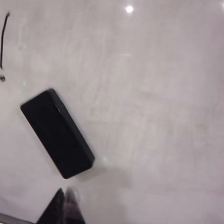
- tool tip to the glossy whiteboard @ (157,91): 220 mm
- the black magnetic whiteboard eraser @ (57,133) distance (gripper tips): 200 mm
